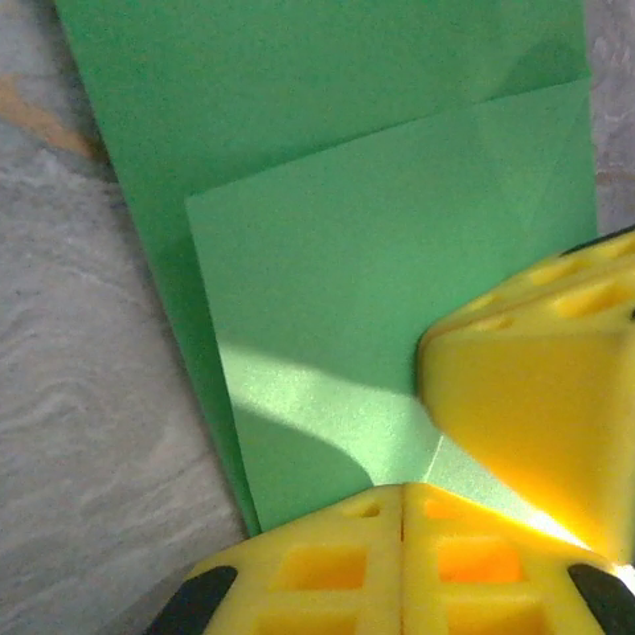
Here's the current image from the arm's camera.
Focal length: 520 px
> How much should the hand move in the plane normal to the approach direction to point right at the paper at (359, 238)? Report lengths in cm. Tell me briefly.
Shift 0.6 cm to the left and 4.8 cm up.
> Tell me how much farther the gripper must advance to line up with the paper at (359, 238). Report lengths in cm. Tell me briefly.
0.8 cm more.
